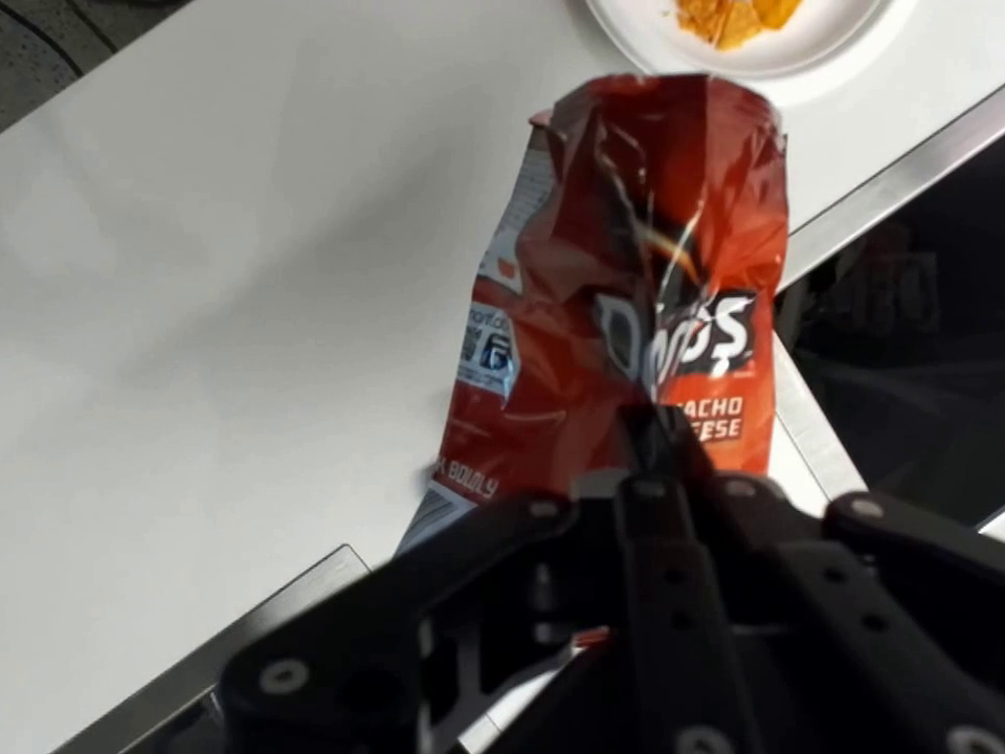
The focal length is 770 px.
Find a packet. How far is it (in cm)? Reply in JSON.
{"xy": [554, 407], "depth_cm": 17.3}
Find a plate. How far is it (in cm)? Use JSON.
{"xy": [852, 42], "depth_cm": 30.4}
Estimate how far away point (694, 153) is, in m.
0.154
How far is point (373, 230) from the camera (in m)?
0.303
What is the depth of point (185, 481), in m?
0.311
